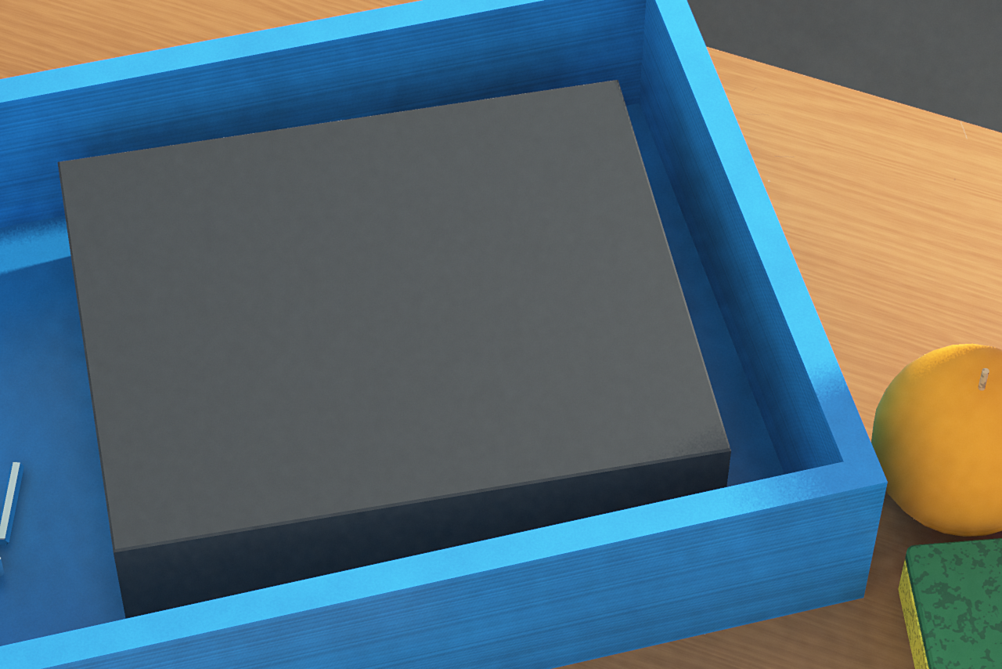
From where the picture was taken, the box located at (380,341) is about 103.2 cm away.
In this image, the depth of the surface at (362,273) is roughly 105.0 cm.
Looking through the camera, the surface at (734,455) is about 107.2 cm away.
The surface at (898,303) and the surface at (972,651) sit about 17.7 cm from each other.
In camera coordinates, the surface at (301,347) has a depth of 103.0 cm.
